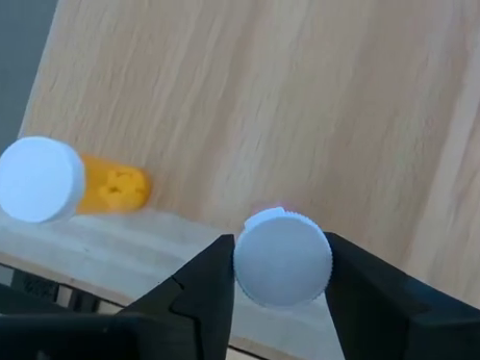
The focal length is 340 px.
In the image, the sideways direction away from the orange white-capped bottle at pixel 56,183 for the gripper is right.
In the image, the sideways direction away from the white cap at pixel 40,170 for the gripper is right.
